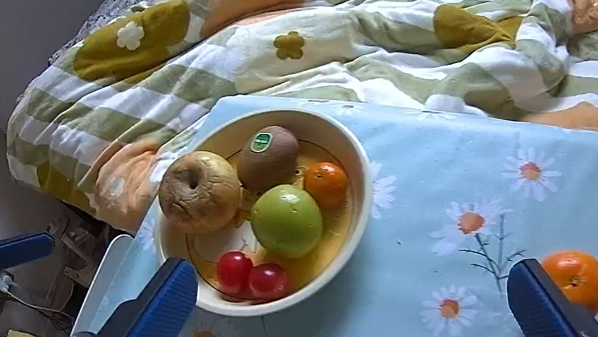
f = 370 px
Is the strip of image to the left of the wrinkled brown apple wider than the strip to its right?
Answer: no
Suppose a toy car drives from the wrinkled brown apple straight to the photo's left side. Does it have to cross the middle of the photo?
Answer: no
